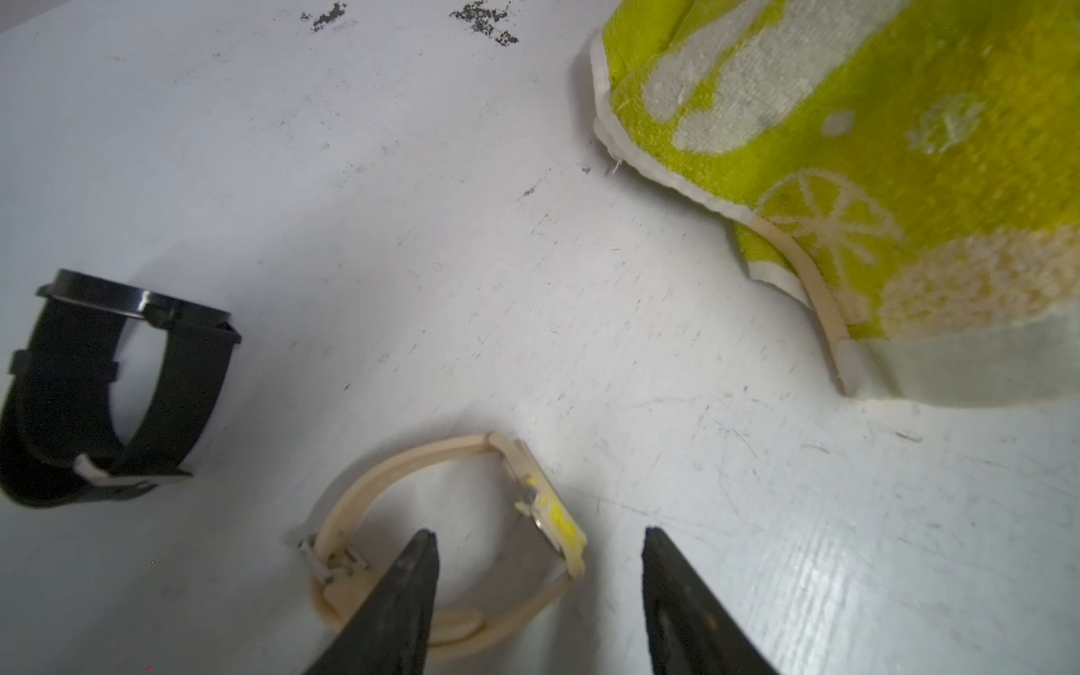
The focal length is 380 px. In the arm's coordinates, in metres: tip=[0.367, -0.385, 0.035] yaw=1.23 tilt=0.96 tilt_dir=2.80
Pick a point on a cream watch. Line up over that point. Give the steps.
Cream watch: at (540, 508)
Spot straight below the gripper: (537, 544)
Offset right in the image ~ 0.001 m
Offset up in the image ~ 0.007 m
Image right, in the arm's axes = (cos(yaw), sin(yaw)) = (cos(1.23), sin(1.23)) = (0.334, 0.942)
Image up, in the arm's axes = (-sin(yaw), cos(yaw)) = (-0.942, 0.334)
Move = offset right * image right + offset up * image up = 0.001 * (0.334, 0.942) + 0.007 * (-0.942, 0.334) = (-0.006, 0.003) m
New position = tip + move = (0.367, -0.385) + (-0.006, 0.003) = (0.361, -0.382) m
Length of the move = sqrt((-0.006)**2 + 0.003**2) = 0.007 m
Lined up to begin with (within 0.02 m)? 0.007 < 0.02, so yes
